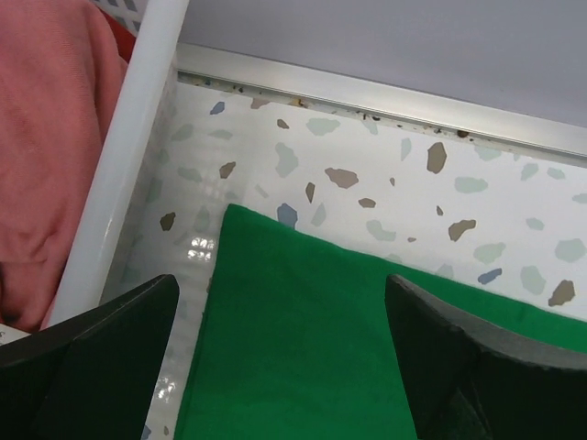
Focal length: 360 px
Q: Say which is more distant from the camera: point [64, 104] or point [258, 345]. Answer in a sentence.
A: Between point [258, 345] and point [64, 104], the one that lies farther from the camera is point [258, 345].
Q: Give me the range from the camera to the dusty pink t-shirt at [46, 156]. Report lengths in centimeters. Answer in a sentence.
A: The estimated depth of the dusty pink t-shirt at [46, 156] from the camera is 14.9 cm.
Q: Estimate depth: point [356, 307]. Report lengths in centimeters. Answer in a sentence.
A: Looking through the camera, point [356, 307] is about 21.6 cm away.
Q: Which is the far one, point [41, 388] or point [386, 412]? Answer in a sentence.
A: Of the two, point [41, 388] and point [386, 412], the farther is point [386, 412].
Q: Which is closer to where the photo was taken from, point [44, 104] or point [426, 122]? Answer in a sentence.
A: Between point [44, 104] and point [426, 122], the one more in the foreground is point [44, 104].
